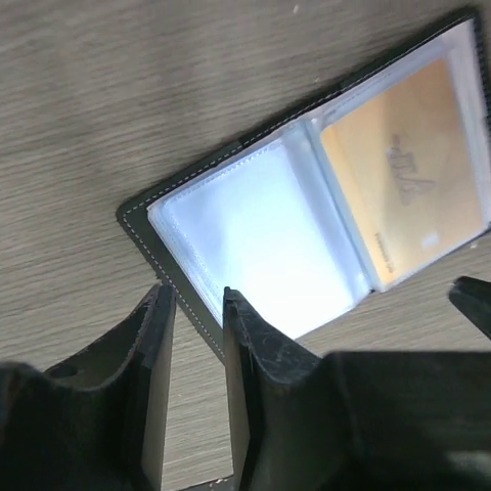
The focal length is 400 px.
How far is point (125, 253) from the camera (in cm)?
17.4
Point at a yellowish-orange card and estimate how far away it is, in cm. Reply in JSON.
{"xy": [399, 158], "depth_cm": 16.3}
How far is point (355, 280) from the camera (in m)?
0.189
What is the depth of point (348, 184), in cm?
16.6
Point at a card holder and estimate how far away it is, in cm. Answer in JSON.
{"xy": [375, 178], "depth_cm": 16.6}
